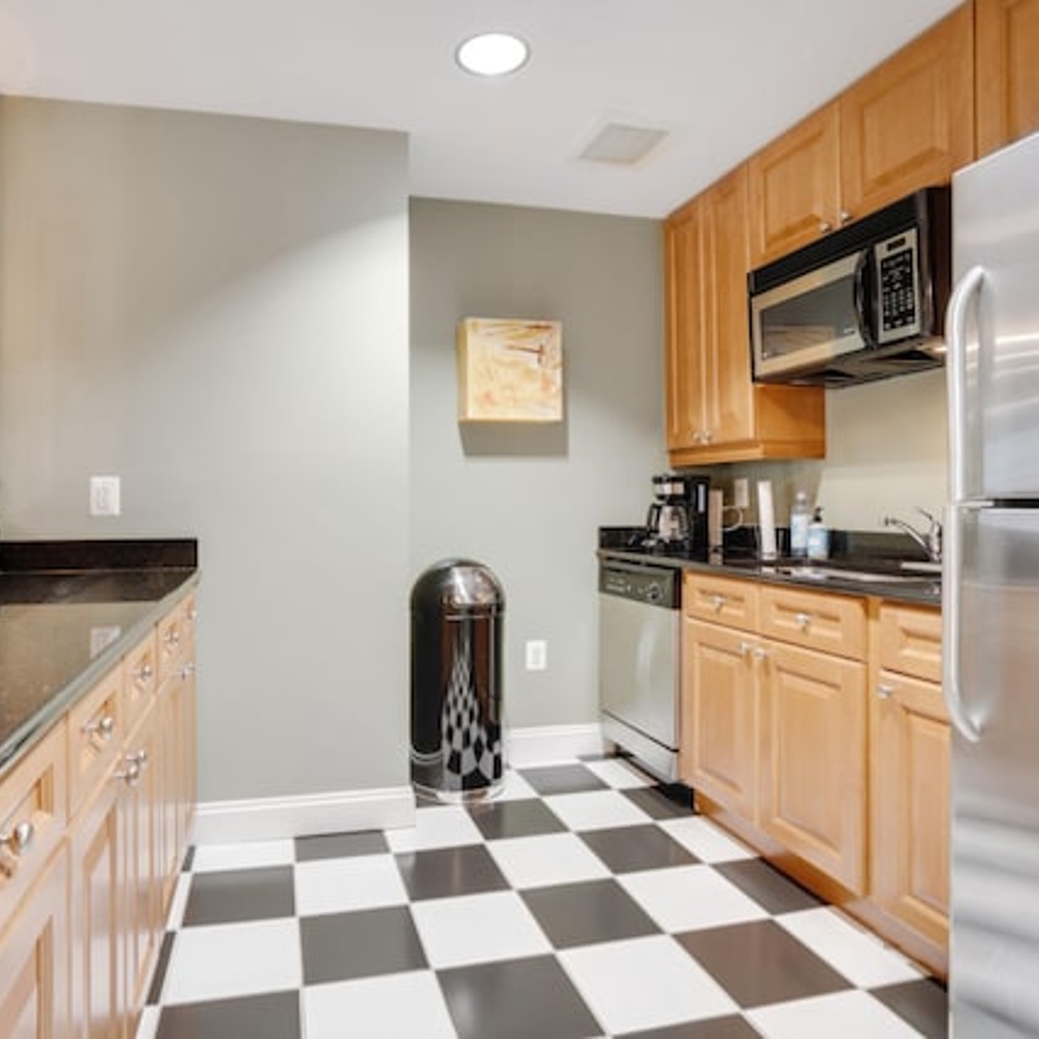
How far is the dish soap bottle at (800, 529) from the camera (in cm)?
279.3
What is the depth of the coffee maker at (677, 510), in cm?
304.6
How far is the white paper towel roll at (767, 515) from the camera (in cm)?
285.7
